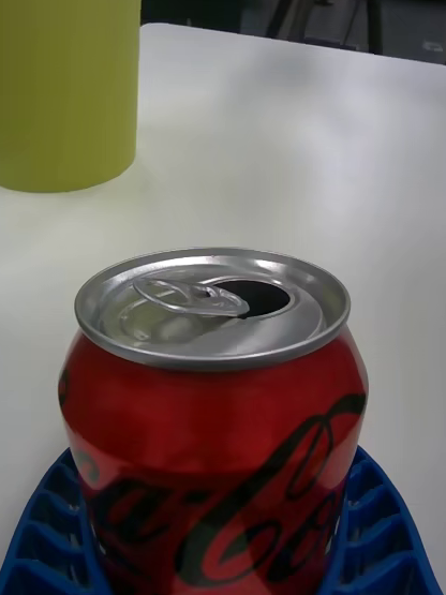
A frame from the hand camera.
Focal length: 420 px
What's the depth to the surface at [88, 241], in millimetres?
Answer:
346 mm
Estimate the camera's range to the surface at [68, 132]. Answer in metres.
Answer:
0.362 m
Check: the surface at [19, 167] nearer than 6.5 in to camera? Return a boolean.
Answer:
False
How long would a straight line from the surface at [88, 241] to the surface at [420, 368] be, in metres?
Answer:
0.268 m
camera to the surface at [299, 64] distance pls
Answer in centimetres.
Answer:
70.9 cm
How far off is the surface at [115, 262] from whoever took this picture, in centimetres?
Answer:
32.9 cm
